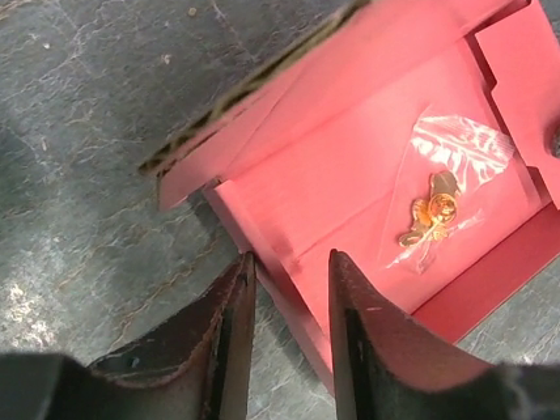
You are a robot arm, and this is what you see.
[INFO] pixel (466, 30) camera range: 17.8 cm.
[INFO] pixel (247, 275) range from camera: 13.4 cm.
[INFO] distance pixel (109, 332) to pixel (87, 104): 6.9 cm.
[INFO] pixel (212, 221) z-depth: 16.6 cm.
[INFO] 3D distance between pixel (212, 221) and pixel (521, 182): 11.9 cm.
